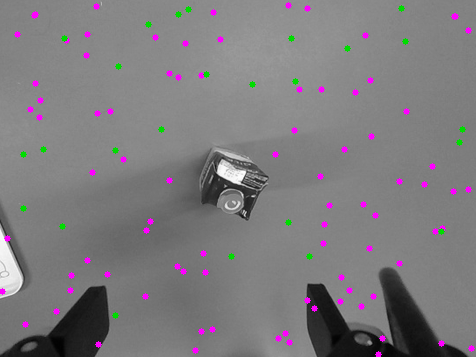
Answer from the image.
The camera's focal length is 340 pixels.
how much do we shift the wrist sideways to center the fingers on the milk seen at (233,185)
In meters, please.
0.018 m right.
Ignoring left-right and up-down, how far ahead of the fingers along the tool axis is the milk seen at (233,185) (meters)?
About 0.273 m.
